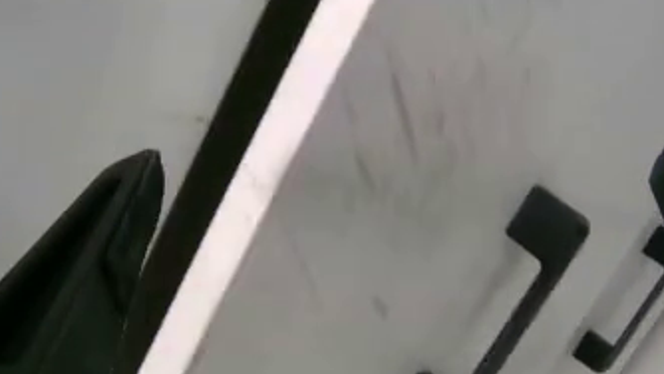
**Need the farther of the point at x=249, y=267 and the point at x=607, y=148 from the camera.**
The point at x=607, y=148 is deeper.

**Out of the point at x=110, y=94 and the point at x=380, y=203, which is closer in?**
Should be the point at x=110, y=94.

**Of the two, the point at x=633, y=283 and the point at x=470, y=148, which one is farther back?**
The farther one is the point at x=633, y=283.

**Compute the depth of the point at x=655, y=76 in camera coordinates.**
It's roughly 25.2 centimetres from the lens.

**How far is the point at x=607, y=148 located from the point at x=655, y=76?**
They're about 3.3 centimetres apart.

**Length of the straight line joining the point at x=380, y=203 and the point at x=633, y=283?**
It comes to 21.8 centimetres.

